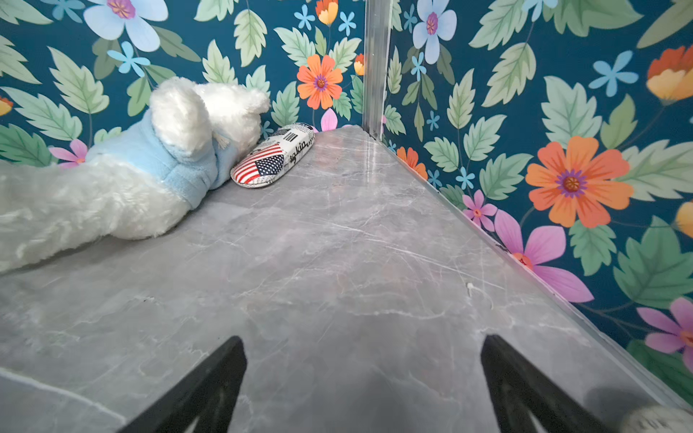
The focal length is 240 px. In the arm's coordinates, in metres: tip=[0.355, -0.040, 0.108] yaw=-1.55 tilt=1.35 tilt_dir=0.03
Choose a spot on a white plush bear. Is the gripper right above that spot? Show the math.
White plush bear: pixel (113, 187)
Spot straight below the gripper: (357, 421)
Error right in the image ≈ -0.214 m
Error up in the image ≈ 0.131 m
Image right, in the arm's axes = (cos(yaw), sin(yaw)) = (cos(-1.55), sin(-1.55)) = (0.021, -1.000)
Image up, in the arm's axes = (-sin(yaw), cos(yaw)) = (1.000, 0.021)
Move = error right · image right + error up · image up = -0.214 · (0.021, -1.000) + 0.131 · (1.000, 0.021) = (0.127, 0.217) m
Target = tip + move = (0.355, -0.040) + (0.127, 0.217) = (0.482, 0.177) m
Length of the move = √(0.127² + 0.217²) = 0.251 m
Lined up (within 0.02 m)? 0.251 ≥ 0.02, so no
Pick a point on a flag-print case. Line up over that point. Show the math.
Flag-print case: pixel (274, 157)
Spot straight below the gripper: (357, 421)
Error right in the image ≈ -0.118 m
Error up in the image ≈ 0.264 m
Image right, in the arm's axes = (cos(yaw), sin(yaw)) = (cos(-1.55), sin(-1.55)) = (0.021, -1.000)
Image up, in the arm's axes = (-sin(yaw), cos(yaw)) = (1.000, 0.021)
Move = error right · image right + error up · image up = -0.118 · (0.021, -1.000) + 0.264 · (1.000, 0.021) = (0.262, 0.124) m
Target = tip + move = (0.355, -0.040) + (0.262, 0.124) = (0.617, 0.084) m
Length of the move = √(0.262² + 0.124²) = 0.290 m
Lined up to begin with (within 0.02 m)? 0.290 ≥ 0.02, so no
